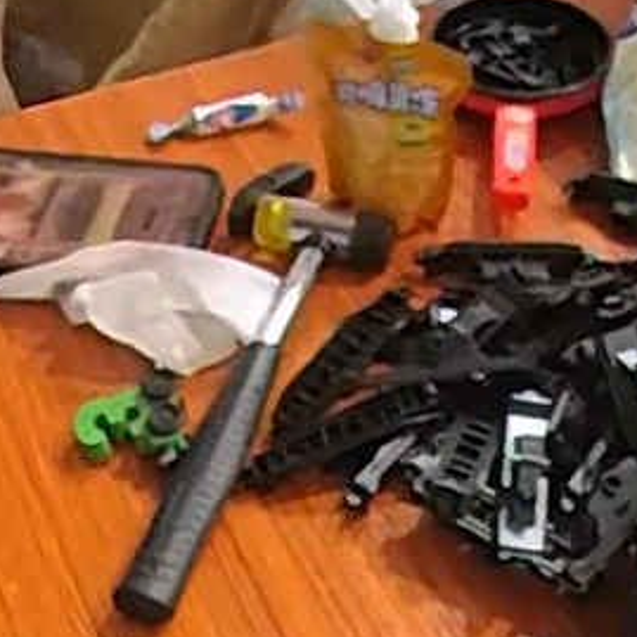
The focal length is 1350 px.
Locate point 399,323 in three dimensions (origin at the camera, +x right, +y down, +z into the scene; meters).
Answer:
(0.033, 0.002, 0.555)

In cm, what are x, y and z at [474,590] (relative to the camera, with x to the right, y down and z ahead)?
(5.7, 10.0, 48.7)

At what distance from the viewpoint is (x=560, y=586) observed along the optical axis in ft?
1.554

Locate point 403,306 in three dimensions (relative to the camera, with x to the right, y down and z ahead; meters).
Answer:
(0.035, -0.005, 0.558)

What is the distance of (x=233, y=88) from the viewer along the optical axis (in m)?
0.702

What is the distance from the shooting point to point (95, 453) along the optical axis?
0.540 metres

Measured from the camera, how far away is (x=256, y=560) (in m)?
0.502

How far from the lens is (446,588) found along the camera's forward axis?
491mm

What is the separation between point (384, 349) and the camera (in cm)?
54.8

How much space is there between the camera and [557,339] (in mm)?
532

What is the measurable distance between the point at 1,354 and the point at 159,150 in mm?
154

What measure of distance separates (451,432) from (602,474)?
65 millimetres

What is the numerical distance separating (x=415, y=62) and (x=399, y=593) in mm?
231

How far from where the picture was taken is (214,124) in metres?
0.696

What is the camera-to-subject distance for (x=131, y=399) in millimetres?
545
